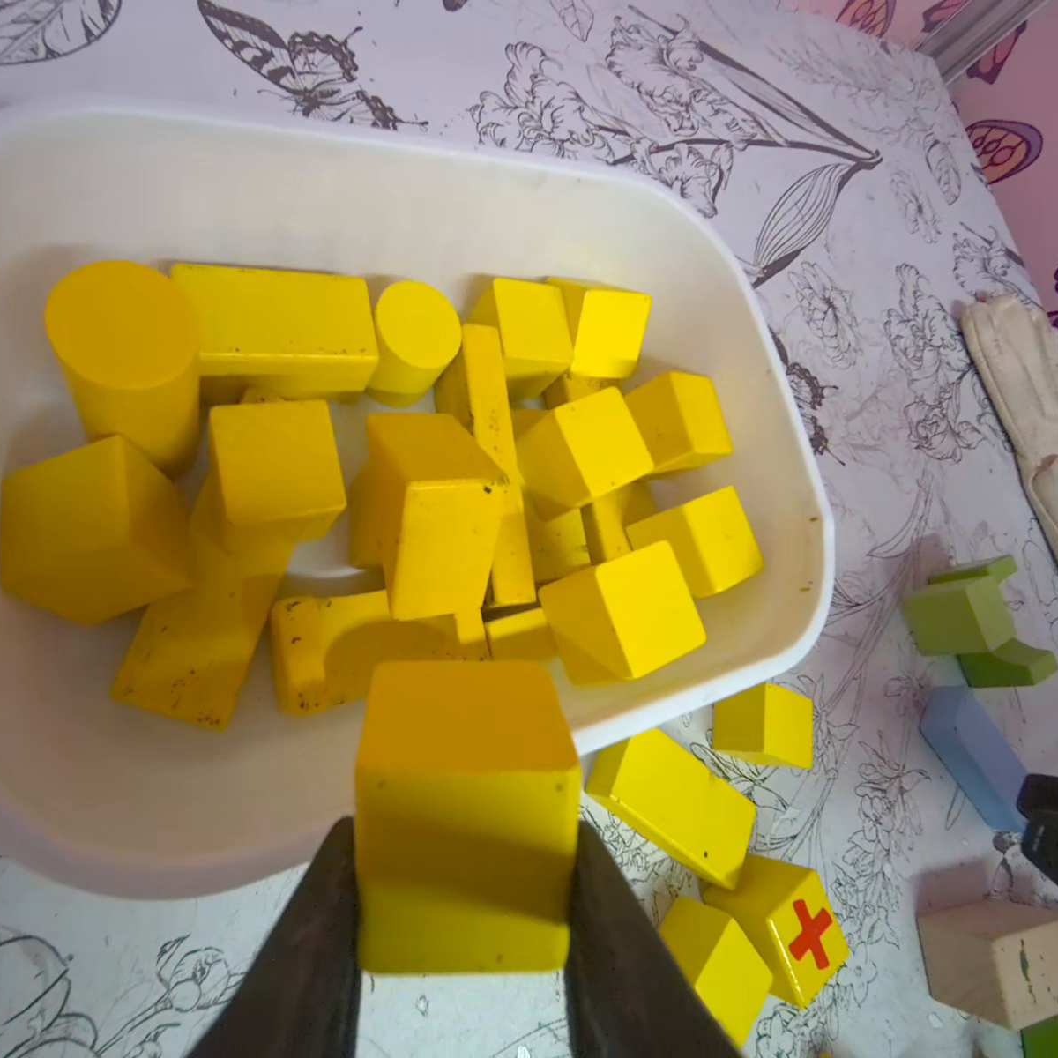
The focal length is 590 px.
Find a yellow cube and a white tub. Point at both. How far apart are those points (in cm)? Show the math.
Yellow cube: pixel (464, 733), depth ~ 8.3 cm
White tub: pixel (291, 182), depth ~ 16.6 cm
Offset in the image plane ~ 12.6 cm
Depth offset = 16.6 - 8.3 = 8.3 cm
Total distance = sqrt(offset in the image plane**2 + depth offset**2) = sqrt(12.6**2 + 8.3**2) = 15.1 cm
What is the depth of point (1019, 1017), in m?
0.228
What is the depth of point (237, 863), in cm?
10.7
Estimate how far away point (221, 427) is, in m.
0.145
